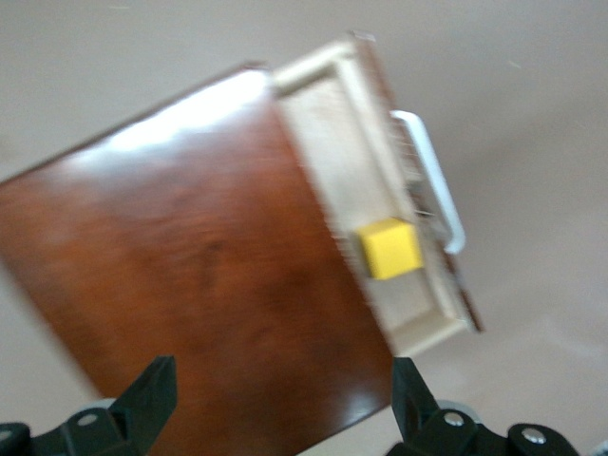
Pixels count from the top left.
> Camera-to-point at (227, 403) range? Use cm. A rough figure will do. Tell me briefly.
That's 35 cm.
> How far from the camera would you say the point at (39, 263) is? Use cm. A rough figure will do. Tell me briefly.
Its depth is about 30 cm.
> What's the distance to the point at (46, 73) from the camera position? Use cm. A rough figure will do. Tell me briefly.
It's about 45 cm away.
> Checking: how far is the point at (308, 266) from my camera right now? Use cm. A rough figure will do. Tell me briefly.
The camera is 33 cm from the point at (308, 266).
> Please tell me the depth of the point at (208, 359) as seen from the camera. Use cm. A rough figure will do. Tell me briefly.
Estimated at 33 cm.
